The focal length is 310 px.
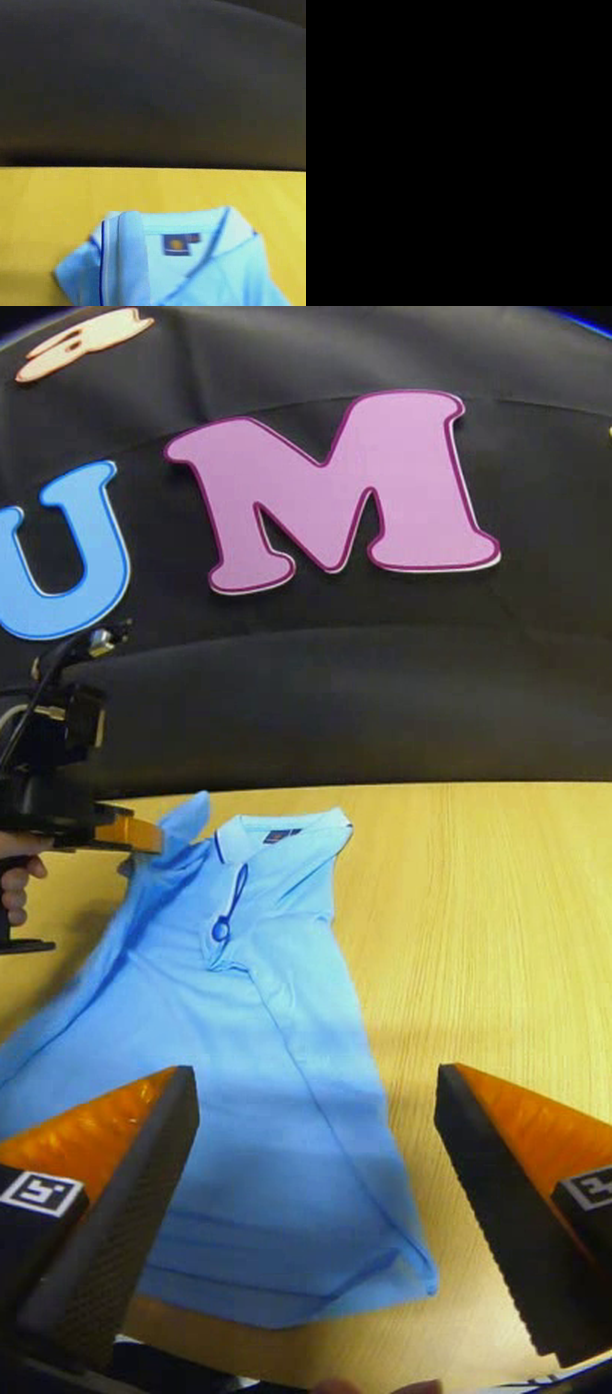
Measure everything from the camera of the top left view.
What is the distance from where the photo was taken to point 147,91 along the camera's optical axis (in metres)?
0.298

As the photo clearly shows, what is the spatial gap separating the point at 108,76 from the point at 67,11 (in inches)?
3.19

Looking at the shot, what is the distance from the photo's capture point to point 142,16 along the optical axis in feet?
0.774

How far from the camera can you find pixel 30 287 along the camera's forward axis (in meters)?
0.218

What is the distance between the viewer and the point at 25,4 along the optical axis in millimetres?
209

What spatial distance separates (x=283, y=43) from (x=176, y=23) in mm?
111

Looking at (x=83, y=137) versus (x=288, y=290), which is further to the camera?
(x=83, y=137)

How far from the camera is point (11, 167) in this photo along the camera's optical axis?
362 millimetres

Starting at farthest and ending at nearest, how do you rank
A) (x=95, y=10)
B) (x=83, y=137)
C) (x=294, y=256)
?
1. (x=83, y=137)
2. (x=294, y=256)
3. (x=95, y=10)

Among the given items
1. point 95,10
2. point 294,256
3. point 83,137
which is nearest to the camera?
point 95,10

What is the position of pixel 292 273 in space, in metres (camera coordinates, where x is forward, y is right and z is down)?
(0.260, 0.143, 0.131)

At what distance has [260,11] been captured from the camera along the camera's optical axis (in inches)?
9.50

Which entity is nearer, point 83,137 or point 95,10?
point 95,10

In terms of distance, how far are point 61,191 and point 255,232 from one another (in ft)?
0.741

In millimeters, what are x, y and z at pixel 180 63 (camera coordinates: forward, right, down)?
(276, 26, -97)

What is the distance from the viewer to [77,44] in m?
0.246

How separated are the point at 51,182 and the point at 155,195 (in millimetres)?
130

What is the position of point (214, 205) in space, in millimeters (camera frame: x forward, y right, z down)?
(350, 73, 69)

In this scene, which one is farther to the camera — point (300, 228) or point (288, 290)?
point (300, 228)

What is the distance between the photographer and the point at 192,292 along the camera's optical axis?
0.724 ft

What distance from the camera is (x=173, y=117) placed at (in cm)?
32.9

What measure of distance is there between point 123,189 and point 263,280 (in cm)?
19.8

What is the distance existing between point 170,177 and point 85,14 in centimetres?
24.7
